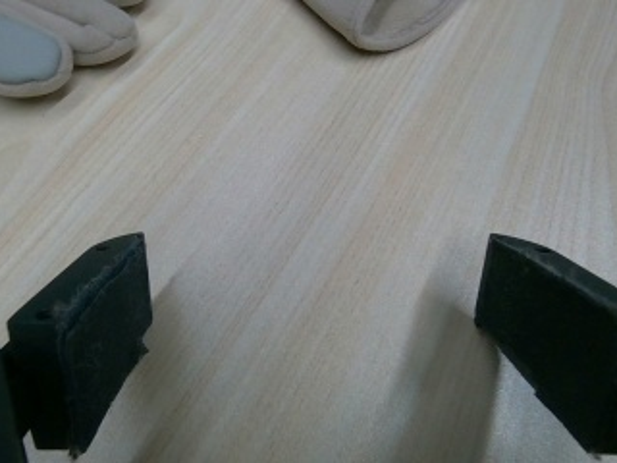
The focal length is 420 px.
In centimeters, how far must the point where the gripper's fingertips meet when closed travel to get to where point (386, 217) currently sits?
2.5

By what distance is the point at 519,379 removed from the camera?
4.03 inches

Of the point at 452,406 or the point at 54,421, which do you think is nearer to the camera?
the point at 54,421

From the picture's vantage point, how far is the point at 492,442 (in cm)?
9.5

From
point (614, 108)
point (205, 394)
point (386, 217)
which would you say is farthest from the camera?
point (614, 108)

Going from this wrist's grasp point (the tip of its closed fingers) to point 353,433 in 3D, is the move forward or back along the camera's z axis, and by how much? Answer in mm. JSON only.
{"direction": "back", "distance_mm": 20}

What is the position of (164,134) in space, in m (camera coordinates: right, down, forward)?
(-0.045, -0.031, 0.129)

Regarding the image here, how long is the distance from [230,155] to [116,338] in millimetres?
70

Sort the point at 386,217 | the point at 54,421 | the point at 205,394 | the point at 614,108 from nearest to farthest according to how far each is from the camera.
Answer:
the point at 54,421, the point at 205,394, the point at 386,217, the point at 614,108

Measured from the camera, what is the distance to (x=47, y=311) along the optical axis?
59 mm

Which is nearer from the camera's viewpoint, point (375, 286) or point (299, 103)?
point (375, 286)

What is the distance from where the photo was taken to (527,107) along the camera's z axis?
14.4 cm

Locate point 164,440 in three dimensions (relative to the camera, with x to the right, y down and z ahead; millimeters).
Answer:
(-32, 46, 90)

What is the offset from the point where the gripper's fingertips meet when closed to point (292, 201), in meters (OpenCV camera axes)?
(-0.006, -0.016, 0.007)

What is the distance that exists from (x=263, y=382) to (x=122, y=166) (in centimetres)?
7.6

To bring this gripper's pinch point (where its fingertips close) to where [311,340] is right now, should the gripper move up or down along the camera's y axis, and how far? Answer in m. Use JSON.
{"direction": "down", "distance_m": 0.019}

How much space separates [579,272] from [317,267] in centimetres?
5.8

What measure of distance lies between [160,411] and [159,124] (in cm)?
8.6

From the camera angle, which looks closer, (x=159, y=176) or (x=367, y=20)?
(x=159, y=176)

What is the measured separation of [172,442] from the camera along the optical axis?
0.09 meters

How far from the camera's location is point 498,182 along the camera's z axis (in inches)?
5.07

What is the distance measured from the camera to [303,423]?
0.09m

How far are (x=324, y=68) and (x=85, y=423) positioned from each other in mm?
128

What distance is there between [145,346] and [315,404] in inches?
1.66

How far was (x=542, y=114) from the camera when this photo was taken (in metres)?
0.14

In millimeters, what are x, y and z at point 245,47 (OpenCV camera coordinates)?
(-23, -67, 150)

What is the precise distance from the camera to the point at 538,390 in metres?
0.08
